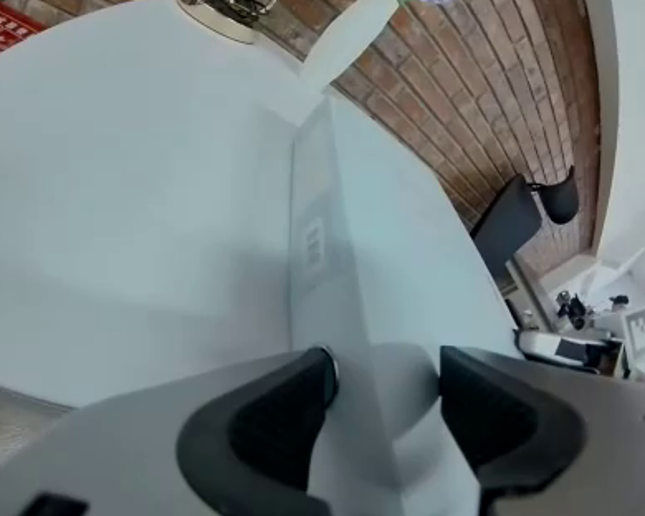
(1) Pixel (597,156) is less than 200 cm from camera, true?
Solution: yes
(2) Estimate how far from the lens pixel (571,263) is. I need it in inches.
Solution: 71.9 in
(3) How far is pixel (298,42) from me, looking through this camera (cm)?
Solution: 43.9 cm
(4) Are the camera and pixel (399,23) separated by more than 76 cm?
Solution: no
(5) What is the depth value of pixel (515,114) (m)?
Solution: 0.580 m
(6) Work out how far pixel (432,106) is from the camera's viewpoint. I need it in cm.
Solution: 57.4 cm
